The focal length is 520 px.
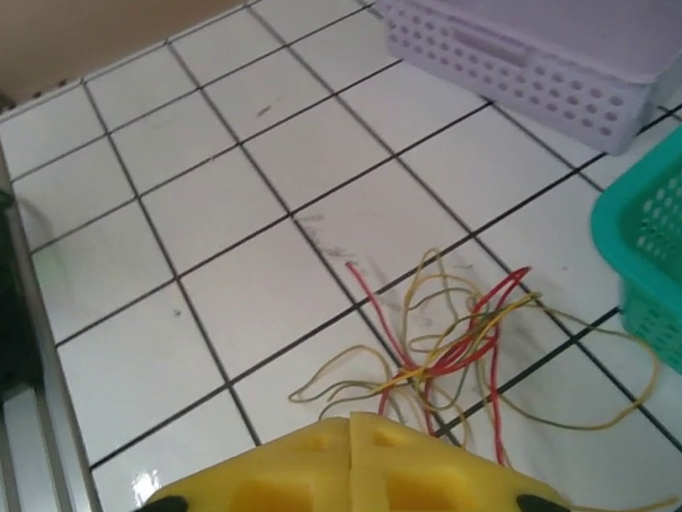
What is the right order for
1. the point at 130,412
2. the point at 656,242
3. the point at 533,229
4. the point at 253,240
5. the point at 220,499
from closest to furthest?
the point at 220,499 → the point at 656,242 → the point at 130,412 → the point at 533,229 → the point at 253,240

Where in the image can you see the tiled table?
[248, 194]

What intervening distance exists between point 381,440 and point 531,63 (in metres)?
0.372

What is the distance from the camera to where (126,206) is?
442 mm

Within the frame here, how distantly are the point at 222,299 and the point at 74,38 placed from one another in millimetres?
427

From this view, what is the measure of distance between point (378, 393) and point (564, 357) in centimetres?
11.7

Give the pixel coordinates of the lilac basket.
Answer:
(576,50)

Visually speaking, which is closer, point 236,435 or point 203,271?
point 236,435

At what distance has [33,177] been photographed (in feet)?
1.571

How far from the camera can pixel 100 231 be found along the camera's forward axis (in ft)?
1.411

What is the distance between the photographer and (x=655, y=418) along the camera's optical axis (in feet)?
0.961

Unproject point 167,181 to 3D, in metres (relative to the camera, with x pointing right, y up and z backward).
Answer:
(-0.153, 0.065, -0.454)

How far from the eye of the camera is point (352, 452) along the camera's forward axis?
75 millimetres

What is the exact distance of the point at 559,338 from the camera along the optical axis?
0.327 metres

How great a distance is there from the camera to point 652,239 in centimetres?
29.7

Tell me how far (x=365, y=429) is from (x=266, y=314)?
0.289 metres

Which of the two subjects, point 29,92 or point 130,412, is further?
point 29,92

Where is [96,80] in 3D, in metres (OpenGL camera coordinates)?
(-0.262, 0.188, -0.550)

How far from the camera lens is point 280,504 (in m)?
0.072
